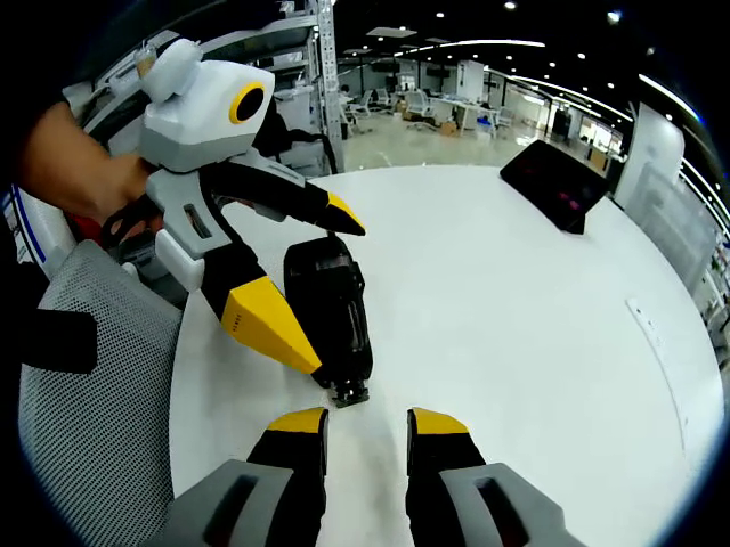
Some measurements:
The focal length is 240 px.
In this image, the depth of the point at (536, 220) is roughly 32 cm.
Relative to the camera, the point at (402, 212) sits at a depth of 34 cm.
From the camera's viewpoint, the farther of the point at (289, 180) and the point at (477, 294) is the point at (477, 294).
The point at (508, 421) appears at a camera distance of 14 cm.
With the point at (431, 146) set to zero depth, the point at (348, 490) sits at -255 cm.
